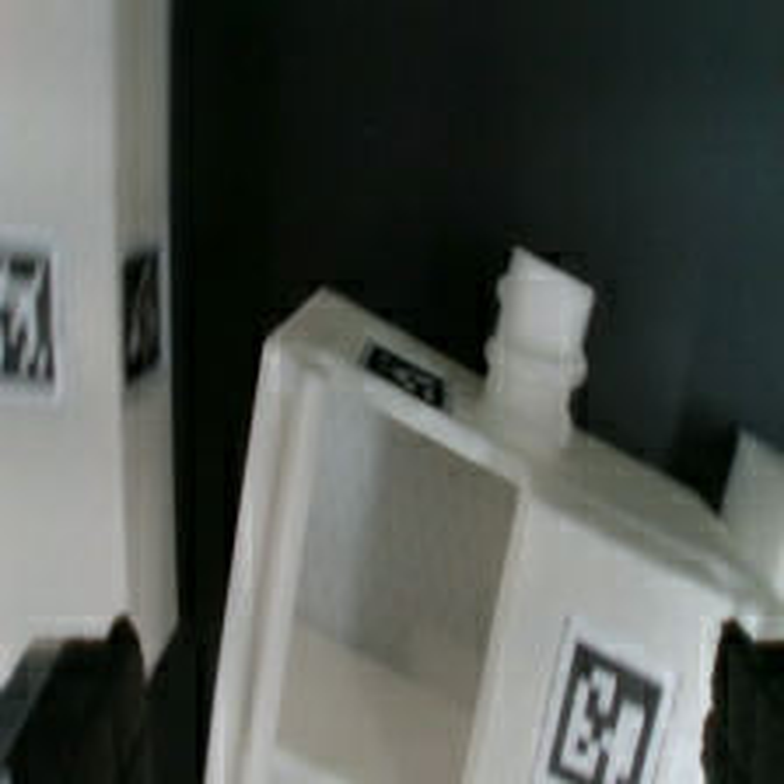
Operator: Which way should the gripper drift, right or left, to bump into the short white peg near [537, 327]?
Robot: right
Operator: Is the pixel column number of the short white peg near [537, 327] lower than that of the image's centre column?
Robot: no
